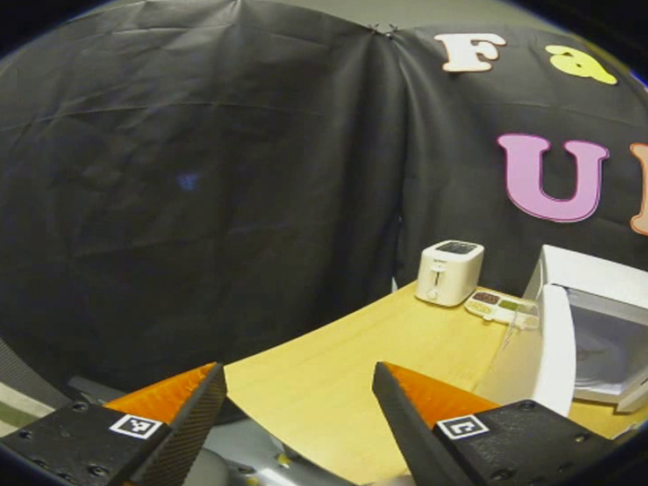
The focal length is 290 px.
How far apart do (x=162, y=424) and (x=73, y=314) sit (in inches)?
23.88

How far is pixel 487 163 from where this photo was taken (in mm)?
703

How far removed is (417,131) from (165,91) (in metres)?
0.72

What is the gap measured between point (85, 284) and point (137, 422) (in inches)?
22.36

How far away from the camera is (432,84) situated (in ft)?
2.47

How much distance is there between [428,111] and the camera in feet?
2.58

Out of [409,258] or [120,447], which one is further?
[409,258]

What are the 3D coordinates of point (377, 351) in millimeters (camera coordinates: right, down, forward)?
(99, 216, 469)

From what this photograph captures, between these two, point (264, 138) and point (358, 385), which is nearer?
point (358, 385)

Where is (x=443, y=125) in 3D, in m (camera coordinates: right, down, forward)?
(0.376, -0.421, 0.772)

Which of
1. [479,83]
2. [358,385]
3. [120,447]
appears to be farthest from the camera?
[479,83]

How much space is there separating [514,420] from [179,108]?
2.178 ft

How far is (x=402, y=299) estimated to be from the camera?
680mm

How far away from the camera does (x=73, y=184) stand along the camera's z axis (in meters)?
0.38

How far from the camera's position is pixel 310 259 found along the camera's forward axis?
722 millimetres

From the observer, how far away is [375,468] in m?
0.23

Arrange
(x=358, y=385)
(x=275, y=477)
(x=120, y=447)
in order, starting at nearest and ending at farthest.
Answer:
(x=120, y=447) → (x=358, y=385) → (x=275, y=477)

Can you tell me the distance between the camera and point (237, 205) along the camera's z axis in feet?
1.93

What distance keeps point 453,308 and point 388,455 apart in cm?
46.8

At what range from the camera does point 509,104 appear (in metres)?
0.60

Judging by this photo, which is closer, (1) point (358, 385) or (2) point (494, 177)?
(1) point (358, 385)

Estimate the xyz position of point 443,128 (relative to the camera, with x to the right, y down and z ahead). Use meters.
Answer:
(0.375, -0.408, 0.775)

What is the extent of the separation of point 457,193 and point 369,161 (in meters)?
0.29
